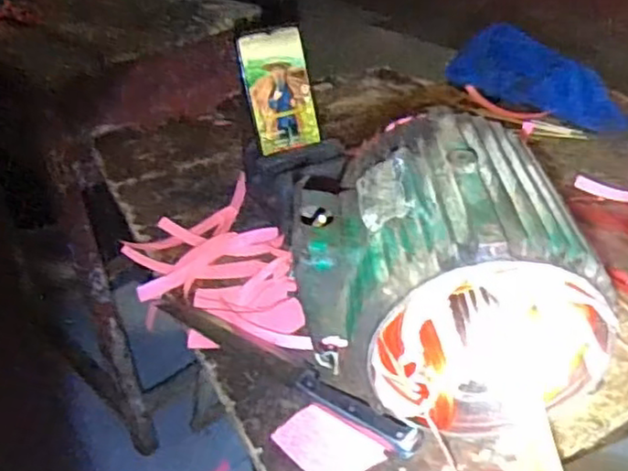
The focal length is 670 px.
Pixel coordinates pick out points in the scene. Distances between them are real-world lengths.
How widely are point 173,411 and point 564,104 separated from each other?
2.897ft

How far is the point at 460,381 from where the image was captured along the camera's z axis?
52.2cm

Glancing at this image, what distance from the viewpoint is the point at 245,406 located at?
1.821ft

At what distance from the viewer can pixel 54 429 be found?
129.2 centimetres

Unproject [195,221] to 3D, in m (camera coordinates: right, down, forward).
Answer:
(-0.140, -0.016, 0.789)

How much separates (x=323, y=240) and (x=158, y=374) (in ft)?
2.854

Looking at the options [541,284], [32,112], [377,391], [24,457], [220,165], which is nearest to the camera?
[377,391]

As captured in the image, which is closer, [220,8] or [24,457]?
[220,8]

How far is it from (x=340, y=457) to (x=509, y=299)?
0.593ft

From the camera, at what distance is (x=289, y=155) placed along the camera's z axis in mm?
750

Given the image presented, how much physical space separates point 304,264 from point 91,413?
0.969 metres

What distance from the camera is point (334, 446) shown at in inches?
20.36

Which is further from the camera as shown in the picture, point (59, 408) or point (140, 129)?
point (59, 408)

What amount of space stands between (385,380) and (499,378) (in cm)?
10.5

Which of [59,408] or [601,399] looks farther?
[59,408]

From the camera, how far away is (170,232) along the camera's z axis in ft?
2.469

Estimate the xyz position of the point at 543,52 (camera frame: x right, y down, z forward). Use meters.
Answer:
(0.330, -0.263, 0.962)

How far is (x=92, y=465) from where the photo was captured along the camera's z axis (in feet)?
4.133

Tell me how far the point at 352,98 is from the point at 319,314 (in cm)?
61.1

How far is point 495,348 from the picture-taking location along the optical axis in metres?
0.533

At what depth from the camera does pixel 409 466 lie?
49.9 cm

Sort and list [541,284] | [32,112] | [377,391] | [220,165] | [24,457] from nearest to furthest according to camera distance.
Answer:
[377,391] < [541,284] < [220,165] < [32,112] < [24,457]

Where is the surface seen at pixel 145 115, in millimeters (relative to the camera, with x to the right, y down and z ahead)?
(-257, -183, 1024)
